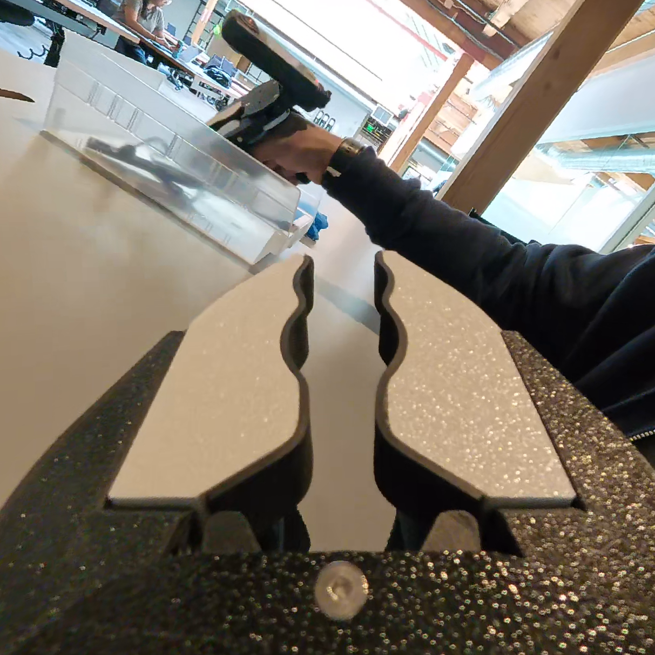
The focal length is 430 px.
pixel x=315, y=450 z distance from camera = 285mm
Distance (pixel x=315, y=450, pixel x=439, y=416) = 220mm
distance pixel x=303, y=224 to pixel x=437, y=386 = 516mm
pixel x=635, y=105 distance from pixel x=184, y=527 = 4698mm
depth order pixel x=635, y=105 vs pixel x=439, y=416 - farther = pixel x=635, y=105
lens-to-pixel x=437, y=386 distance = 80mm
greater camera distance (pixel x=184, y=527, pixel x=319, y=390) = pixel x=319, y=390
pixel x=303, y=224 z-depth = 571mm
